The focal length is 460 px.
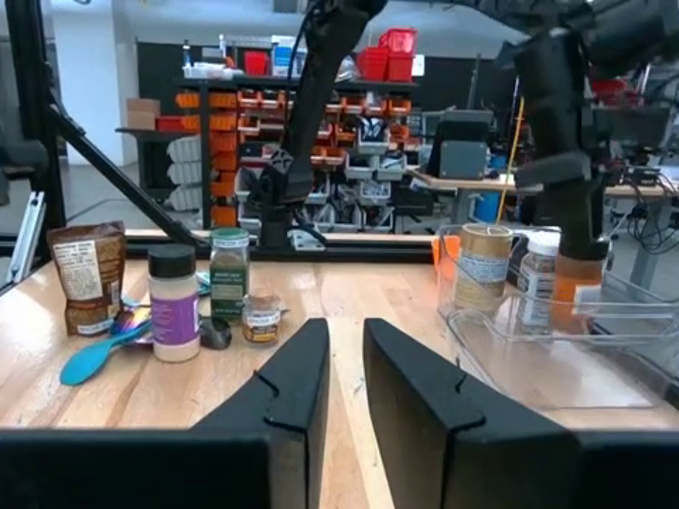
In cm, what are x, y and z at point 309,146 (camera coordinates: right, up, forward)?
(-4.8, 16.5, 70.0)

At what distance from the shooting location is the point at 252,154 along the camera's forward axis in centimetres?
231.6

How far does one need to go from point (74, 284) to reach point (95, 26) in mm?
4731

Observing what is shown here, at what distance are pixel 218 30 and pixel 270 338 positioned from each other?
4558mm

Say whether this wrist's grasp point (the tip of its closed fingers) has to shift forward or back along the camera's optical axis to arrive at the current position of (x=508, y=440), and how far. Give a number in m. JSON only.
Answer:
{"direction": "back", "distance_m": 0.062}

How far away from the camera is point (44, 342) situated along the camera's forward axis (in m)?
0.446

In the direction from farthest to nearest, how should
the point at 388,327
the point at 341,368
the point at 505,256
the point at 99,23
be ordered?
1. the point at 99,23
2. the point at 505,256
3. the point at 341,368
4. the point at 388,327

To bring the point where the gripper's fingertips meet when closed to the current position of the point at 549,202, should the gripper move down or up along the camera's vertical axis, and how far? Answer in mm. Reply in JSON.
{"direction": "up", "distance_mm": 69}

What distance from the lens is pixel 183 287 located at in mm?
417

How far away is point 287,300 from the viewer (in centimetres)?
59.9

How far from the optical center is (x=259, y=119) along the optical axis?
2.253 meters

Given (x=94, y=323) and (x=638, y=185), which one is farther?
(x=638, y=185)

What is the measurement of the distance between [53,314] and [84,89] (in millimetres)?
4554

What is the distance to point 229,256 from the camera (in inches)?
19.42

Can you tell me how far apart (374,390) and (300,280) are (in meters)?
0.580

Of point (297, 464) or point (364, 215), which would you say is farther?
point (364, 215)

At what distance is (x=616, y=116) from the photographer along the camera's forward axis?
1.463 ft

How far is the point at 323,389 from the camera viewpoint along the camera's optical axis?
0.250ft

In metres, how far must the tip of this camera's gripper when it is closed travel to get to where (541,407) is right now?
0.368

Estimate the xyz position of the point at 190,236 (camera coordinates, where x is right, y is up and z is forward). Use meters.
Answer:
(-0.239, 0.028, 0.714)

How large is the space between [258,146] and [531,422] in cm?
235.6

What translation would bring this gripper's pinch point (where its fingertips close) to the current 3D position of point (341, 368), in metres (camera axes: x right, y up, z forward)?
(0.000, -0.092, 0.341)

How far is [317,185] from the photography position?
2.342m

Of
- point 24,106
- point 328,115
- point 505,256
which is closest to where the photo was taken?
point 505,256

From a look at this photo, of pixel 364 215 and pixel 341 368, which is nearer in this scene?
pixel 341 368

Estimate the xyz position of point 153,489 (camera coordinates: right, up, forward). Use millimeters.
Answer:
(-15, -19, 35)

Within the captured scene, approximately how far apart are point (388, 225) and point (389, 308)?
1.830 meters
